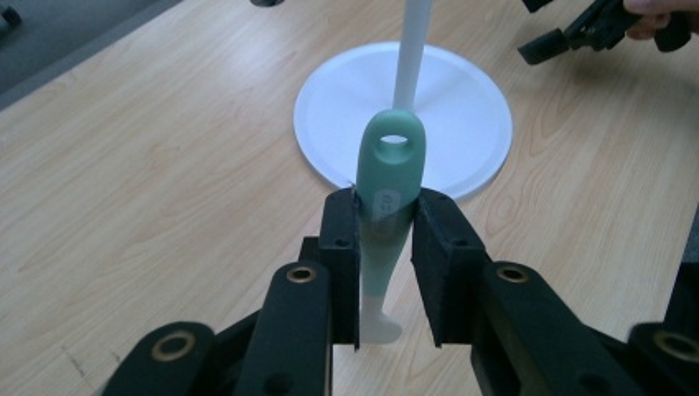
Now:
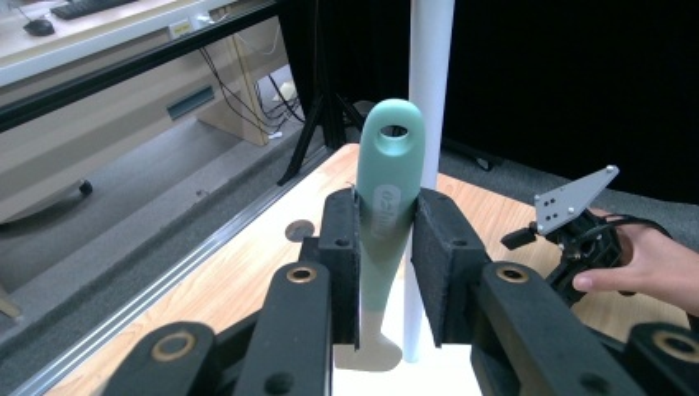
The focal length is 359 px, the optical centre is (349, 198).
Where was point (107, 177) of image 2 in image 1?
[38, 6]
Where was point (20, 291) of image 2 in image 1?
out of view
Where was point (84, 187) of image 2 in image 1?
[10, 15]
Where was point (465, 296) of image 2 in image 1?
on the gripper
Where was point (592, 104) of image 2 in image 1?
out of view
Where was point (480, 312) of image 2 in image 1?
on the gripper
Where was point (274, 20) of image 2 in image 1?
out of view
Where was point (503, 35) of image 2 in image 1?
out of view
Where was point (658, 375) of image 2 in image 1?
on the gripper
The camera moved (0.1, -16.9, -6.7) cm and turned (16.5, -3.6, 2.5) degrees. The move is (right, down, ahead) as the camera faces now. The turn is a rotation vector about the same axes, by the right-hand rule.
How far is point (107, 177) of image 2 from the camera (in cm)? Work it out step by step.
Same point in image 1: (38, 6)
Lens distortion: small
Without the rotation = (38, 6) rotated by (-16.5, 3.6, -2.5) degrees = (97, 141)
Parallax in y = 141 - 177 = -36 px
Pixels from centre = 141 - 198 = -57 px
Depth = (focal length * move down - pixels from centre * move ahead) / parallax = (359 * (-16.9) - (-57) * (-6.7)) / (-36) = (-6067.1 - 381.9) / (-36) = -6449 / (-36) = 179.1 cm
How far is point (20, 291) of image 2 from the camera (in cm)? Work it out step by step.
Same point in image 1: out of view, so can't triangulate
Estimated depth: about 131.0 cm
